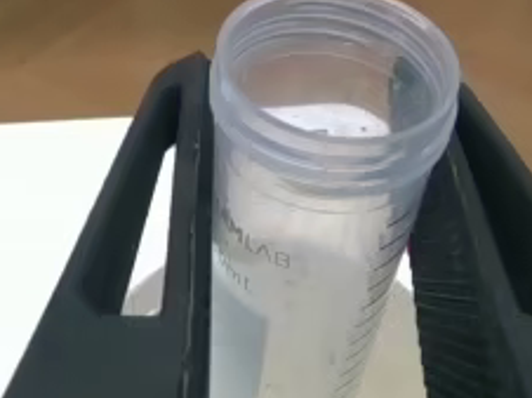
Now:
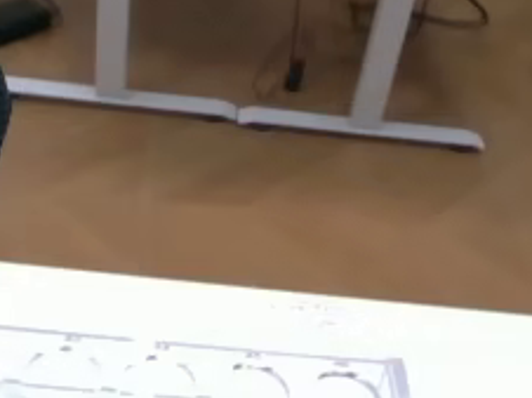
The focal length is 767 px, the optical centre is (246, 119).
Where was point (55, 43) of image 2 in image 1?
out of view
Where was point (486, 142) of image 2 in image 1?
out of view
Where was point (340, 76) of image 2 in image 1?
out of view
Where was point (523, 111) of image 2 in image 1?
out of view
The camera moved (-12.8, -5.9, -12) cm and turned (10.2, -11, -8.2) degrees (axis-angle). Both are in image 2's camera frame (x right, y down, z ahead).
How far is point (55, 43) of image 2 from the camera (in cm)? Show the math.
Match in image 1: out of view, so can't triangulate
Depth ~ 200.4 cm
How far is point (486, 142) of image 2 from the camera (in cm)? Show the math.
Match in image 1: out of view, so can't triangulate
Depth ~ 188.3 cm
